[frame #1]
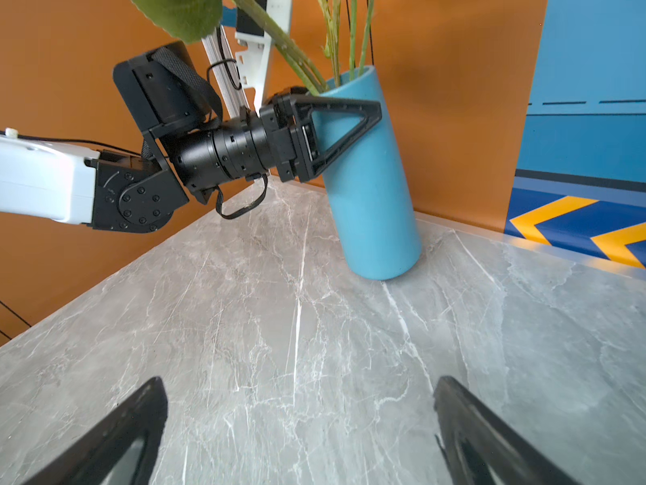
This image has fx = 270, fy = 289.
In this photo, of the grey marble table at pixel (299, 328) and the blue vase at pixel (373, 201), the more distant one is the grey marble table.
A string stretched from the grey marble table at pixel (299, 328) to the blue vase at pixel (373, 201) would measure 18 cm.
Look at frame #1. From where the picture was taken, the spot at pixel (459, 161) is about 42 cm away.
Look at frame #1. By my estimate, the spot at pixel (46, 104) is 45 cm from the camera.
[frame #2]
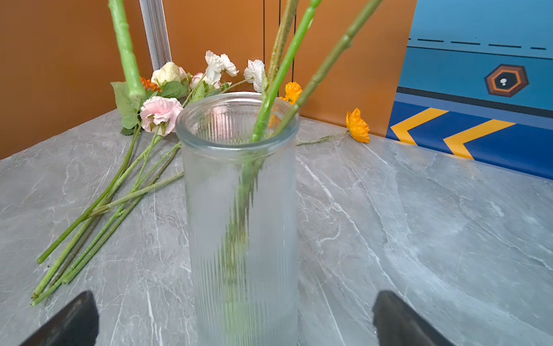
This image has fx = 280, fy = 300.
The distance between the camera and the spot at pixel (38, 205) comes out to 37 cm.
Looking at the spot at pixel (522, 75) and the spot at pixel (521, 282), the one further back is the spot at pixel (522, 75).
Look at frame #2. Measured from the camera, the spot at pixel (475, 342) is 28 cm away.
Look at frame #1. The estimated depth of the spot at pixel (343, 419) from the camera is 27 cm.
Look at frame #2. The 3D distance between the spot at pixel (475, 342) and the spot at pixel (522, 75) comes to 36 cm.
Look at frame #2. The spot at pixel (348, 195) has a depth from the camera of 41 cm.
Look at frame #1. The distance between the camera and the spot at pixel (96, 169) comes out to 21 cm.
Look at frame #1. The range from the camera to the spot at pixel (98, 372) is 36 cm.
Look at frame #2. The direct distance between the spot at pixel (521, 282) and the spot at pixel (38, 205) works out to 59 cm.
